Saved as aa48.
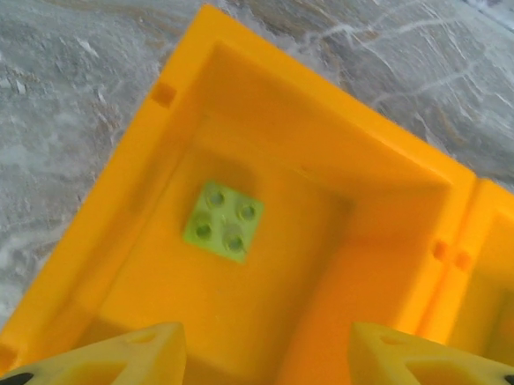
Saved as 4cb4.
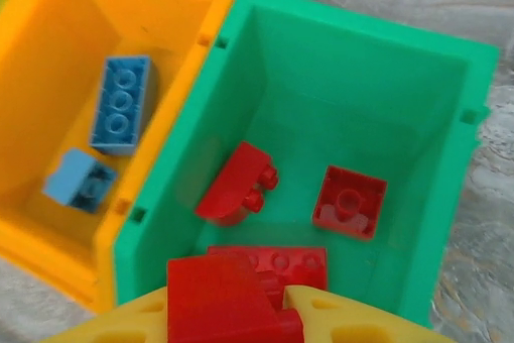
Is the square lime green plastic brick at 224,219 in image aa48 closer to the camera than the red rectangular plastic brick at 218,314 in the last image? No
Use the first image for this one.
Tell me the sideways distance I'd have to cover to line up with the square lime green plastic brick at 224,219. Left by 21 mm
